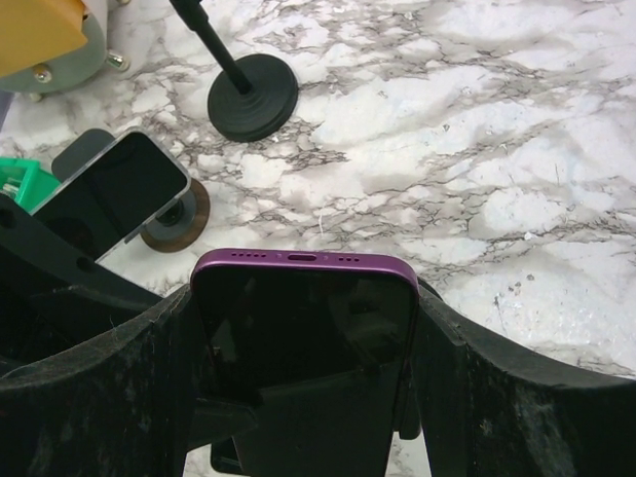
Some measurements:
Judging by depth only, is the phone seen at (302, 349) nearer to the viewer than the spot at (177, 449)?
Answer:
no
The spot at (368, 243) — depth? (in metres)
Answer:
roughly 0.395 m
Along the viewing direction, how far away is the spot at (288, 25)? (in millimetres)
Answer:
roughly 503 mm
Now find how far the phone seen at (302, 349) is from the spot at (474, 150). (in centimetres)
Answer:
roughly 32.4 cm
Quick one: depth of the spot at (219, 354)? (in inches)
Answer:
roughly 5.5 in
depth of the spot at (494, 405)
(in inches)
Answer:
roughly 2.7 in
